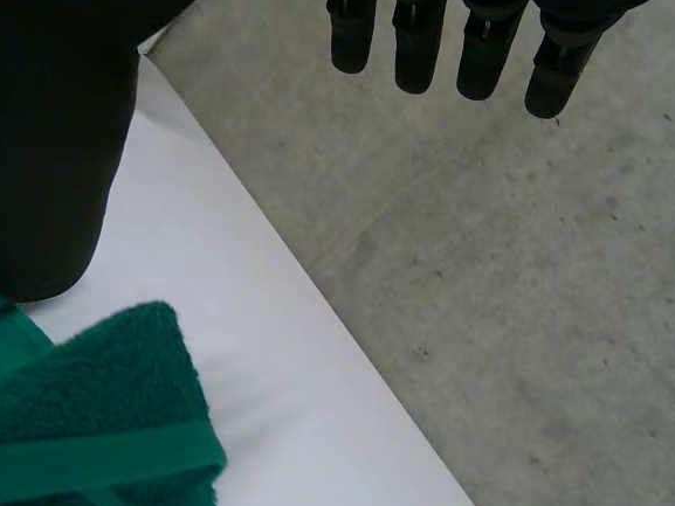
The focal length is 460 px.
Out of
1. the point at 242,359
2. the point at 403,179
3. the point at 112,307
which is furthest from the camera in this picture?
the point at 403,179

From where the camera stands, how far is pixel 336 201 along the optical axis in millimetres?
753

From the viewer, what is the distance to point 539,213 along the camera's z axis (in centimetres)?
63.7

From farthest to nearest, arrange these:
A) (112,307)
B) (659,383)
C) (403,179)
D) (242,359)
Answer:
(403,179) > (659,383) > (242,359) > (112,307)

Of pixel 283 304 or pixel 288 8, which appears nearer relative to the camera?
pixel 283 304

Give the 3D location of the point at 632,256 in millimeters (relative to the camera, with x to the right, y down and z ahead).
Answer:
(379, 4, 593)

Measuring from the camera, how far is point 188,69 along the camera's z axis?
2.895 ft

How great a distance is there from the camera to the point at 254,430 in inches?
16.28

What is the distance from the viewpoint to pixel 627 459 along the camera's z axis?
23.03 inches

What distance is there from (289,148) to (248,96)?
135 mm

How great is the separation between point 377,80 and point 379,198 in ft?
0.621

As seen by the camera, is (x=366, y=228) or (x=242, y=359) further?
(x=366, y=228)

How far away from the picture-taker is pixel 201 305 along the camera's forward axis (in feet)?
1.554

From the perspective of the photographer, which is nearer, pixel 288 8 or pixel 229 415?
pixel 229 415

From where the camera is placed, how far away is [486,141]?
667 mm

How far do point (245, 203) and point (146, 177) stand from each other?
21.9 cm

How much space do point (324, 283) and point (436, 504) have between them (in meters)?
0.353

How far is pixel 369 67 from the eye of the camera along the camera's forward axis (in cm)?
73.7

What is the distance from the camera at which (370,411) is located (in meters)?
0.605

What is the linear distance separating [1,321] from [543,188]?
62.1 cm

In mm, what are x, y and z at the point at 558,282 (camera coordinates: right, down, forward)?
(298, 39, 624)

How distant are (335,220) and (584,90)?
1.302ft

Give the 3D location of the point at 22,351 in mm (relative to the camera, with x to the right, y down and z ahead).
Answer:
(-186, 58, 267)
